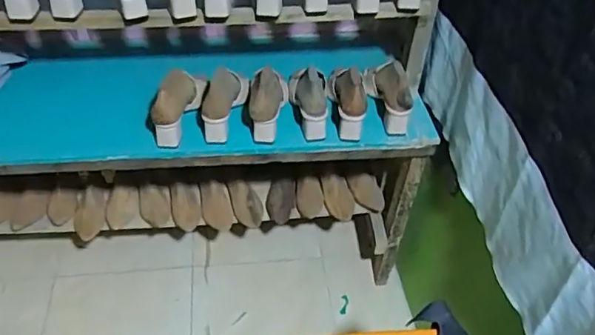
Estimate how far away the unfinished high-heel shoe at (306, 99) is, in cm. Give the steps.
Edge pixels: (306, 67), (312, 141)
Real size across the view ~ 16.0 cm
Size in the image = sqrt((312 - 306)**2 + (141 - 67)**2) = 74 px
Focal length ~ 540 px
Depth = focal length * real size / size in the image = 540 * 16.0 / 74 = 116.8 cm
